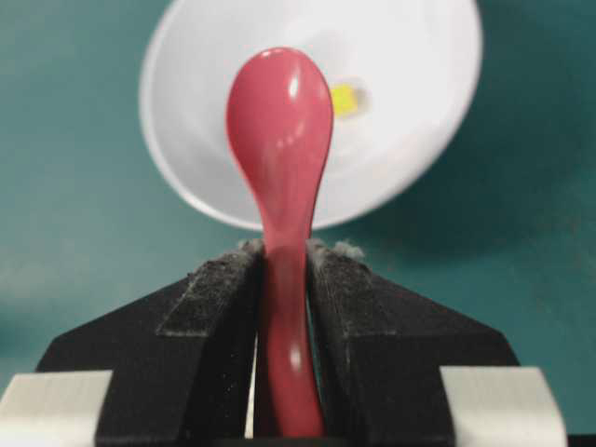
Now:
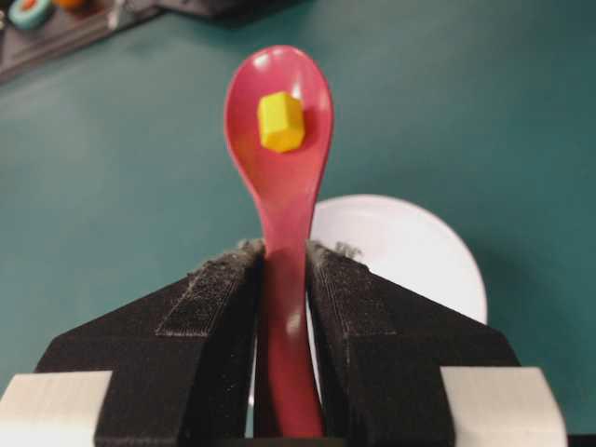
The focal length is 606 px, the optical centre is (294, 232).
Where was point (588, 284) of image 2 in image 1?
out of view
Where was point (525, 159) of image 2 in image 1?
out of view
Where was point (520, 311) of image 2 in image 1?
[518, 67]
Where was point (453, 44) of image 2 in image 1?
out of view
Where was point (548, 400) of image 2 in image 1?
on the gripper
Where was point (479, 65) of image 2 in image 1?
out of view
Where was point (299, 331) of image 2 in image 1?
moved
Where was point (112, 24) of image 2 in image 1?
out of view
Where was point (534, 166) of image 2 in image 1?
out of view
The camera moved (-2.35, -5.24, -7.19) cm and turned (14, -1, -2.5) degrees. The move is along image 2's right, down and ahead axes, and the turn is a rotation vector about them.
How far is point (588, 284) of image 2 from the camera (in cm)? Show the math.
In image 1: out of view, so can't triangulate
Depth: about 37.6 cm
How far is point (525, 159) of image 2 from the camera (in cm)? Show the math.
In image 1: out of view, so can't triangulate
Depth: about 43.3 cm
